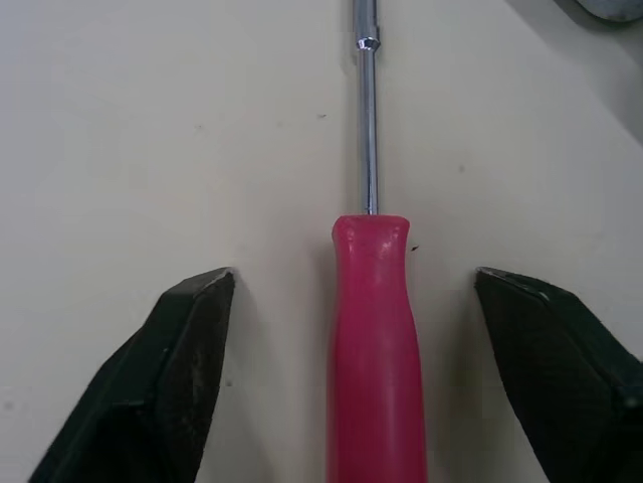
Let me know the depth of the surface at (476, 388). Answer in m. Tell me briefly. -> Approximately 0.097 m.
Depth estimate for the screwdriver at (369, 343), please. Answer in m. Answer in a sentence. -> The camera is 0.084 m from the screwdriver at (369, 343).
Is the surface at (409, 198) further back in the scene than the surface at (359, 374)? (Y/N) -> Y.
I'd like to know which is nearer the camera: the surface at (300, 372) or the surface at (610, 81). Answer in a sentence. -> That would be the surface at (300, 372).
Does the surface at (359, 95) fall at a range of less than 0.08 m from the camera? (Y/N) -> N.
How far back from the lens is the surface at (400, 449)? Answer in m. Tell me briefly. -> About 0.077 m.
